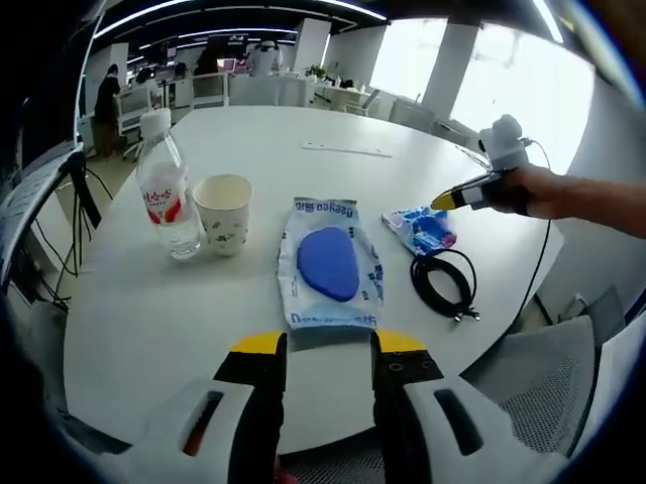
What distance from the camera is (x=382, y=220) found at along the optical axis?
364 millimetres

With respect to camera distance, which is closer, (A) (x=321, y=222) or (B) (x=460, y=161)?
(A) (x=321, y=222)

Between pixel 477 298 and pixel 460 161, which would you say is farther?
pixel 460 161

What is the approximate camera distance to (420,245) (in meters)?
0.324

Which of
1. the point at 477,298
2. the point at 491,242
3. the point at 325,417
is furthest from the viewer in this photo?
the point at 491,242

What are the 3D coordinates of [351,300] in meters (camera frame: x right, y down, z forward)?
(0.026, 0.068, 0.234)

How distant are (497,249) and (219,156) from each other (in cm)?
69.6

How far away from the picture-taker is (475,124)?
1.965 metres

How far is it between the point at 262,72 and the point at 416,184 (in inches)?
103.00

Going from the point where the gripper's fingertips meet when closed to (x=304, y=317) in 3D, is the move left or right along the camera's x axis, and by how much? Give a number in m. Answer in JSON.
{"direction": "left", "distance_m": 0.021}

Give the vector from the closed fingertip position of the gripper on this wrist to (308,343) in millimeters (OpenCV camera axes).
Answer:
(-18, 51, 69)

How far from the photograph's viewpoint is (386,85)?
330.2 centimetres

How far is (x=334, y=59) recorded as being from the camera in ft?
14.791

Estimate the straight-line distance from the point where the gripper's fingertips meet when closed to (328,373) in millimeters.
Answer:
91

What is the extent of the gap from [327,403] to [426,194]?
0.498 metres

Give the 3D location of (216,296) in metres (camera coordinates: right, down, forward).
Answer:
(-0.123, 0.061, 0.204)

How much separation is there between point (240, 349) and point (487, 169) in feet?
5.308

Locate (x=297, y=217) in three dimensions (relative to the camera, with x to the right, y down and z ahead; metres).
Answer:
(-0.046, -0.034, 0.305)

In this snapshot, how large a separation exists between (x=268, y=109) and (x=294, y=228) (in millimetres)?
829

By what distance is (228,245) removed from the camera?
22.8 cm

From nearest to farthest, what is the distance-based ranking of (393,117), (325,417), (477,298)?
(325,417) < (477,298) < (393,117)

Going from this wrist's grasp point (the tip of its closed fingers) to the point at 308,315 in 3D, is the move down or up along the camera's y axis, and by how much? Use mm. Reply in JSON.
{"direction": "down", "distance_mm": 23}

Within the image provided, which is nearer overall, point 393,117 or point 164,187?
point 164,187

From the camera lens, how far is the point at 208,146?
45.2 cm

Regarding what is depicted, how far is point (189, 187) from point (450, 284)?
37.3 centimetres

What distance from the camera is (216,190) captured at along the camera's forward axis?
22.7 cm

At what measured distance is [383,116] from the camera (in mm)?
3366
